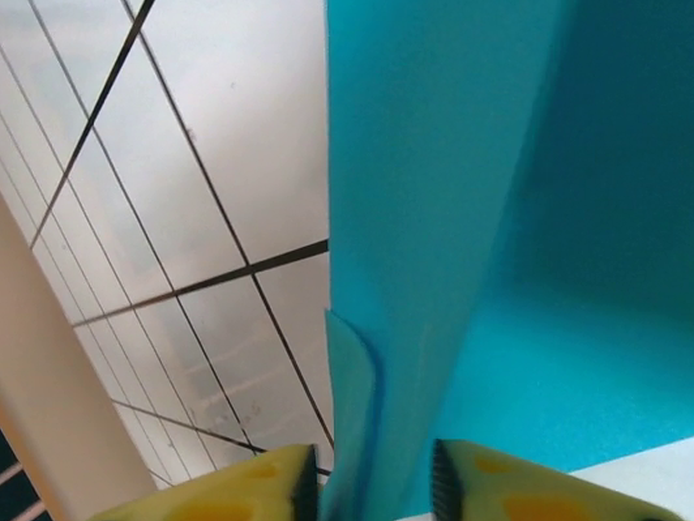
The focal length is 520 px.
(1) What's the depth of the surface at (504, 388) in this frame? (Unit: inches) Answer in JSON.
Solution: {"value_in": 4.5}
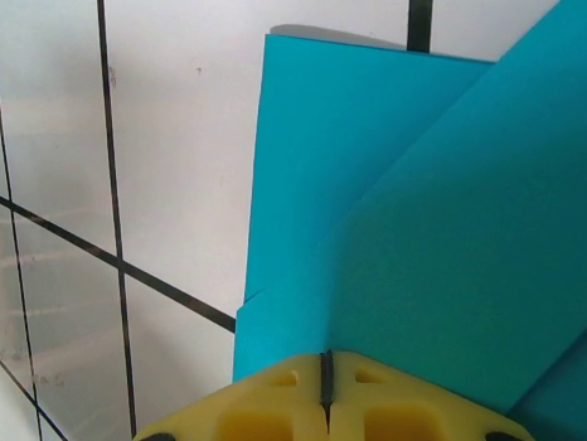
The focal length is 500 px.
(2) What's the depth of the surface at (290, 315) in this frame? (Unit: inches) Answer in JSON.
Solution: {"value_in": 3.9}
